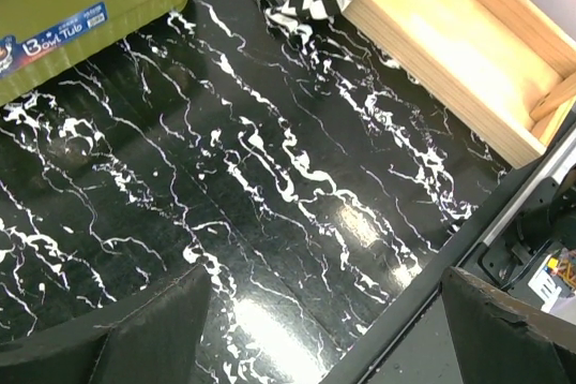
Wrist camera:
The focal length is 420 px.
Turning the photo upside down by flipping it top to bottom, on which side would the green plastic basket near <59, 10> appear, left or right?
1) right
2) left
2
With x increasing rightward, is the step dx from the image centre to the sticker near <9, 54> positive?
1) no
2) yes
1
